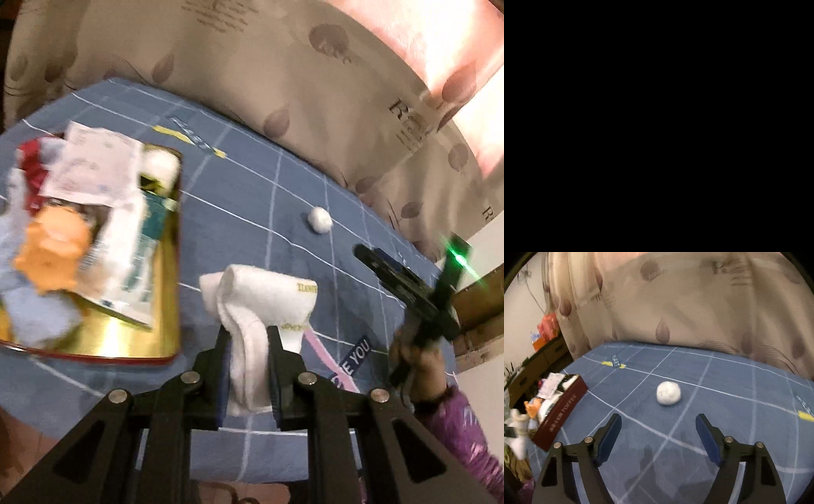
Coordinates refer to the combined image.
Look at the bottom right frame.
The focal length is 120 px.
**Which of these two is further from the camera: the white cotton ball @ 669,393, the beige leaf-print curtain @ 697,309? Answer in a sentence.**
When the white cotton ball @ 669,393 and the beige leaf-print curtain @ 697,309 are compared by camera distance, the farther is the beige leaf-print curtain.

**Which of these two is further from the camera: pixel 738,361, pixel 592,339? Answer in a sentence.**
When pixel 738,361 and pixel 592,339 are compared by camera distance, the farther is pixel 592,339.

**Which of these two is further from the camera: pixel 621,399, pixel 582,310? Answer in a sentence.**
When pixel 621,399 and pixel 582,310 are compared by camera distance, the farther is pixel 582,310.

